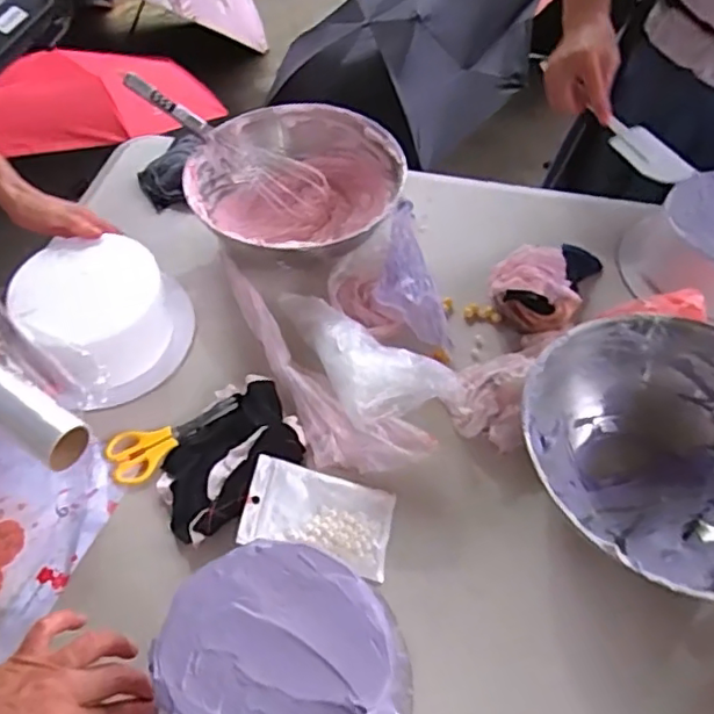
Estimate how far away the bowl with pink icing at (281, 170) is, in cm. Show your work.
Edges: (182, 176), (405, 176)
True size ~ 26.1 cm
Size in pixels = 405 - 182 = 223 px
Focal length ~ 670 px
Depth = focal length * true size / size in pixels = 670 * 26.1 / 223 = 78.4 cm
